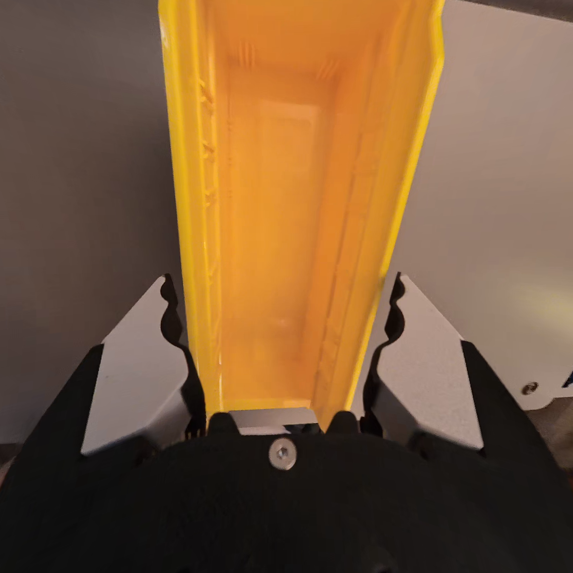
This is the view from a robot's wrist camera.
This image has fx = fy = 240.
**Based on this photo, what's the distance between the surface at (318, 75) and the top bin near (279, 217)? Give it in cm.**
10.4cm

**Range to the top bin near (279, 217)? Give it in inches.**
8.6in

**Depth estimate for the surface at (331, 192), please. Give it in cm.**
19.7cm

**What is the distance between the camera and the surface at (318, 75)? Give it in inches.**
6.8in

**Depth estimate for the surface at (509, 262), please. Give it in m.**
0.354m

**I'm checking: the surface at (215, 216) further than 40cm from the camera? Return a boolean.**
False

